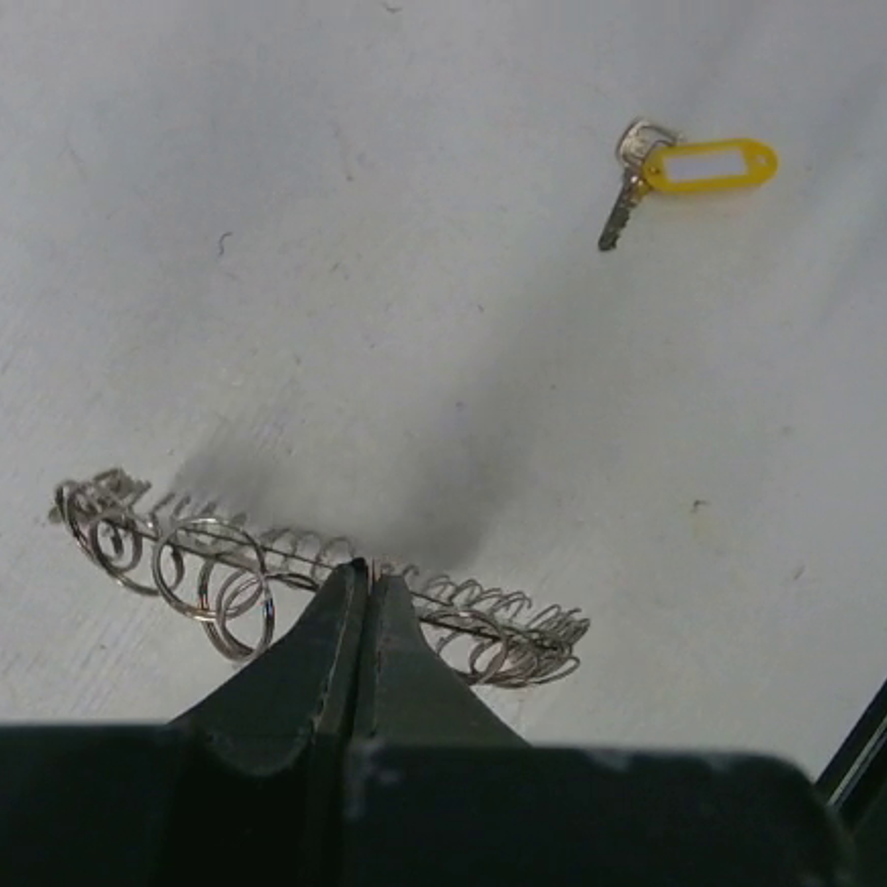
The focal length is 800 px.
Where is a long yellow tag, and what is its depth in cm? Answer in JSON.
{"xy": [731, 163], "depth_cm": 29.5}
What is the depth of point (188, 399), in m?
0.302
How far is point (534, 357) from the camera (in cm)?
30.8
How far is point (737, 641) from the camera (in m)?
0.319
